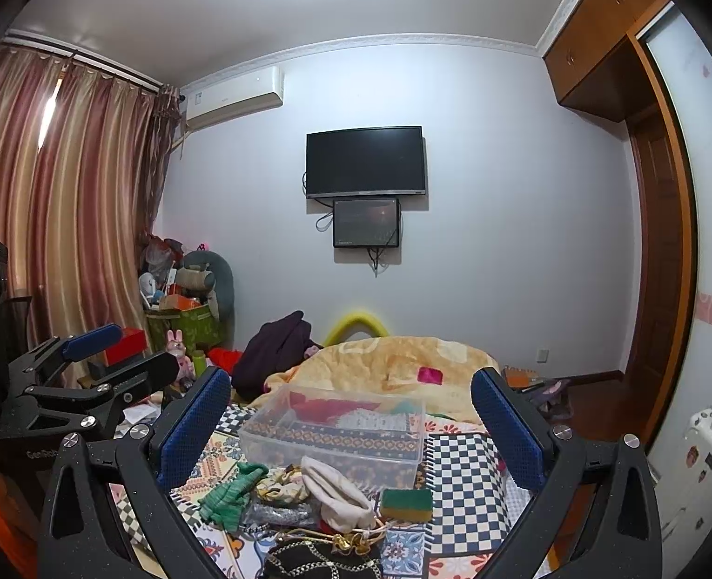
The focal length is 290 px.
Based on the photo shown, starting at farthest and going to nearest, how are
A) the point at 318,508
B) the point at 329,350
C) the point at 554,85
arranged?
1. the point at 554,85
2. the point at 329,350
3. the point at 318,508

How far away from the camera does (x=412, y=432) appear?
1.504ft

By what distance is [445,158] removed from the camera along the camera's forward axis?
1590 millimetres

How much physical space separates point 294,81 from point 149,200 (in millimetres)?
1440

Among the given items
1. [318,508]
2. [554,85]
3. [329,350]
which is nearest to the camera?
[318,508]

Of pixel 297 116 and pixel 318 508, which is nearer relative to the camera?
pixel 318 508

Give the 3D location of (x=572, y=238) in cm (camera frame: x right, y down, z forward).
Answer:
(144.3, -34.2, 150.0)

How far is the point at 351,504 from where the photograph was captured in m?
0.24

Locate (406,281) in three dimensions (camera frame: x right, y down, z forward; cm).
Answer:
(30.8, -5.1, 174.3)

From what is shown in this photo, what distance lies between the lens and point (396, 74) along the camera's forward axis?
60.89 inches

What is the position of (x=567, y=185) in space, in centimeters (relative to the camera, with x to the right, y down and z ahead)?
(142.6, -69.9, 145.5)

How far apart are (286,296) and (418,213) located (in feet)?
3.29

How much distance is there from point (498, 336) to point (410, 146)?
130.2 cm

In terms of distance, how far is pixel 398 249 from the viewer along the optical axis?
1.73 meters

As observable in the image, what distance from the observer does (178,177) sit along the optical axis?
1.92m

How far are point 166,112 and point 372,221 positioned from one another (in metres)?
1.96

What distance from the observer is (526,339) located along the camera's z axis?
5.438 feet

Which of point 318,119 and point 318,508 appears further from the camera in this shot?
point 318,119

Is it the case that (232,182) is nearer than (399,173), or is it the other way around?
(399,173)

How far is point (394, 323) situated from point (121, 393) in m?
1.75

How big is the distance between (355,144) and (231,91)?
108.8cm

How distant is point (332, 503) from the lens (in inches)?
9.26

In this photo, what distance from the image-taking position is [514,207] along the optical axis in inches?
61.18
